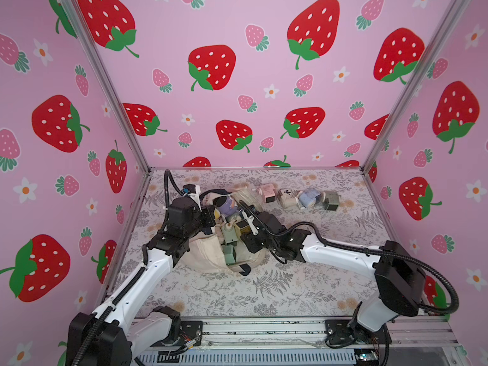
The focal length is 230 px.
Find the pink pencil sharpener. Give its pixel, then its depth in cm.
(268, 189), 107.6 cm
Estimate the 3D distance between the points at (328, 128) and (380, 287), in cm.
81.2
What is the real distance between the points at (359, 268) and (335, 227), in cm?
54.5
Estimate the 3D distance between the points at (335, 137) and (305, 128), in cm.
16.8
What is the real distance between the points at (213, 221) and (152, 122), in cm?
62.6
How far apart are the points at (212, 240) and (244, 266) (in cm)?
16.2
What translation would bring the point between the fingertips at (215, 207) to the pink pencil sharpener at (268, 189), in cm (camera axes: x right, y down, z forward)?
21.5, -6.3, 26.0
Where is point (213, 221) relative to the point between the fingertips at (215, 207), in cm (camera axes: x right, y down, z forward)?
0.9, 3.8, -10.1
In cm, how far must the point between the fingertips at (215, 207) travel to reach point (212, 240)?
12.4
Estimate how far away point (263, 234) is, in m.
0.651
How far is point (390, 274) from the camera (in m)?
0.433
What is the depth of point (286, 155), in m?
1.215
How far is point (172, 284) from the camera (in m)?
0.857
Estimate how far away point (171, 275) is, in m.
0.881
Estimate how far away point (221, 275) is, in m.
0.880
